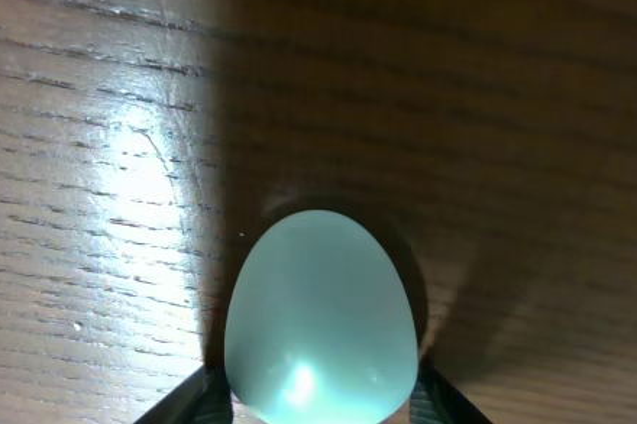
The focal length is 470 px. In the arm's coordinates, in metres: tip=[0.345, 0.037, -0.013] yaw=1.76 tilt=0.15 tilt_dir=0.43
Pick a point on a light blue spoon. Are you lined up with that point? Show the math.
Light blue spoon: at (320, 329)
Going straight down, the gripper lands at: (313, 403)
Error right in the picture ≈ 0.000 m
Error up in the picture ≈ 0.028 m
Picture right, in the arm's axes = (cos(yaw), sin(yaw)) = (cos(1.76), sin(1.76)) = (-0.188, 0.982)
Picture up, in the arm's axes = (-sin(yaw), cos(yaw)) = (-0.982, -0.188)
Move = error right * picture right + error up * picture up = 0.000 * (-0.188, 0.982) + 0.028 * (-0.982, -0.188) = (-0.027, -0.005) m
Goal = tip + move = (0.345, 0.037) + (-0.027, -0.005) = (0.318, 0.032) m
Distance to move = sqrt((-0.027)^2 + (-0.005)^2) = 0.027 m
Lined up (within 0.02 m)? 0.027 >= 0.02, so no
